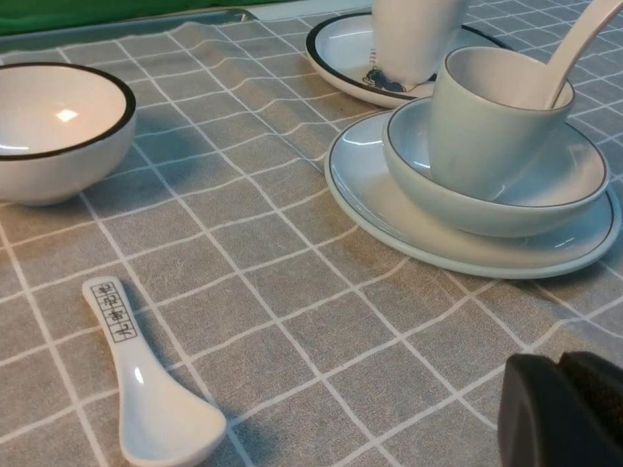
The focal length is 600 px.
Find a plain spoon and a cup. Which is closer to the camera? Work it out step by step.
Plain spoon: pixel (171, 423), depth ≈ 23.9 cm
Cup: pixel (492, 136), depth ≈ 31.5 cm
Depths: 23.9 < 31.5
Closer to the camera: plain spoon
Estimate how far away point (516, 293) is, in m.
0.330
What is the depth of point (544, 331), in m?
0.312
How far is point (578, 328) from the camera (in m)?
0.316
